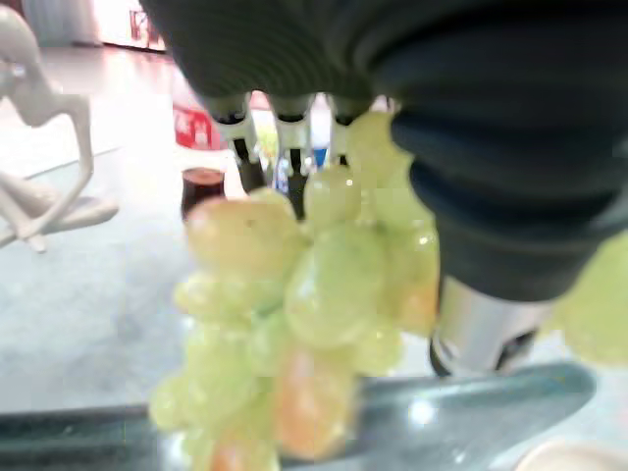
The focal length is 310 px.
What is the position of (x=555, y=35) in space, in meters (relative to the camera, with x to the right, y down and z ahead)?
(0.031, -0.029, 0.040)

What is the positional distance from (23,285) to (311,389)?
0.325 meters

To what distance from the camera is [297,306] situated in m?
0.088

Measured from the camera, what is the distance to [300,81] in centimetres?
8.3

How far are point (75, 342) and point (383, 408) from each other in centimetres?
25.6

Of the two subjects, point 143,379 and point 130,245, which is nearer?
point 143,379

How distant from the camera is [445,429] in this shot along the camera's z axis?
0.821 feet

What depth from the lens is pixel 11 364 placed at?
22.6 centimetres

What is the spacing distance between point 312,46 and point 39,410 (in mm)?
279

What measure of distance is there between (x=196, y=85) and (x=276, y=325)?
0.244 ft

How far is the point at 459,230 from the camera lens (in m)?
0.060

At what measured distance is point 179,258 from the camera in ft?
1.087

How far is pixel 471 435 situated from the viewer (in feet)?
0.828

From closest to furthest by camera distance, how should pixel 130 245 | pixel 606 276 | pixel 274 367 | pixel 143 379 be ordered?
pixel 606 276 → pixel 274 367 → pixel 143 379 → pixel 130 245

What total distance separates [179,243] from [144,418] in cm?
19.1

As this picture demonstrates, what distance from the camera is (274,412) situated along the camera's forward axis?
94 mm

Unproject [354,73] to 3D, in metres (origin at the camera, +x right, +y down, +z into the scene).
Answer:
(0.008, -0.041, 0.070)

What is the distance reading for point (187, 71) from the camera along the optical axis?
0.264 ft

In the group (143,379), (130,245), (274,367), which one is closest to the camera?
(274,367)

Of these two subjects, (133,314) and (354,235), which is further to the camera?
(133,314)

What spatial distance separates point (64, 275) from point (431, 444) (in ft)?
1.176

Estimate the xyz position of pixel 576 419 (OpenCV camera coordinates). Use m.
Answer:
(0.248, 0.162, 0.291)

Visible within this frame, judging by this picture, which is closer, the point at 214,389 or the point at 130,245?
the point at 214,389
